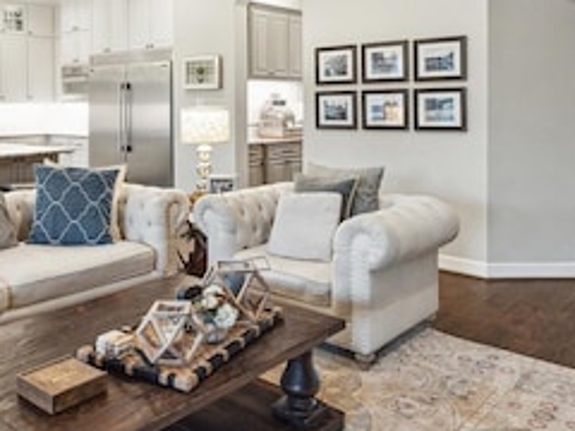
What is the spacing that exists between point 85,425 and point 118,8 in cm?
607

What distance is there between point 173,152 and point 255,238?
303 centimetres

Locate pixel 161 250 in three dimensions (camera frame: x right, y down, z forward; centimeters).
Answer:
(-76, 18, 378)

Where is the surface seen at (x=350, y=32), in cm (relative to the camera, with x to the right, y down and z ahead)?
(51, -154, 514)

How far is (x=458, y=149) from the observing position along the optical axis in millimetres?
4848

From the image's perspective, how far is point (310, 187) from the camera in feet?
12.7

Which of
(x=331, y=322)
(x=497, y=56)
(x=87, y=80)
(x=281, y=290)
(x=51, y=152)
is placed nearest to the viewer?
(x=331, y=322)

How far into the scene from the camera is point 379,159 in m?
5.21

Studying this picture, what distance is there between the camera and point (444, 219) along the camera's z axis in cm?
361

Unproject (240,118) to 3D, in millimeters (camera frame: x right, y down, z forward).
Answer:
(-471, -962, 6009)

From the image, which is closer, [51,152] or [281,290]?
[281,290]

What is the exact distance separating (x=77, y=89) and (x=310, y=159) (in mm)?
3615

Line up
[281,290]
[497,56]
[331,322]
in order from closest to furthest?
[331,322] → [281,290] → [497,56]

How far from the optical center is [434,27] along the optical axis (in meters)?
4.76

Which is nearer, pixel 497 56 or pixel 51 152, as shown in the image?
pixel 497 56

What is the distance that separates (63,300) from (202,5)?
3756 mm

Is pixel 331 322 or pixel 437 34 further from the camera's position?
pixel 437 34

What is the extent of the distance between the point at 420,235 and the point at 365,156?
6.64 ft

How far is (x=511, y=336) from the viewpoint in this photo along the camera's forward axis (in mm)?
3796

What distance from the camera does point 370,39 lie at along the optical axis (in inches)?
199

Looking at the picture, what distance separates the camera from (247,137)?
20.7 ft

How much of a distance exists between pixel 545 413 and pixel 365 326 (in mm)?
789

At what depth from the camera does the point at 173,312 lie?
2186 millimetres
